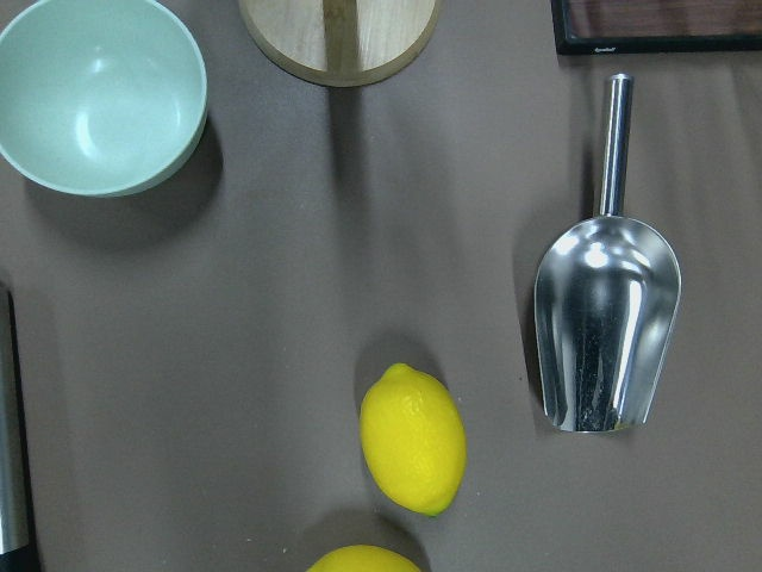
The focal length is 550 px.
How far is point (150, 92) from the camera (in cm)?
38.4
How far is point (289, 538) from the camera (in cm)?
36.4
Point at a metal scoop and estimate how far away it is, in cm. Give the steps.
Pixel: (607, 286)
Edge pixels: (555, 242), (679, 273)
Apparent size = √((679 - 555)² + (273 - 242)²) = 128 px
Real size ≈ 8.4 cm
Depth = focal length · real size / apparent size = 550 · 8.4 / 128 = 36.1 cm
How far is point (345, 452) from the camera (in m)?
0.37
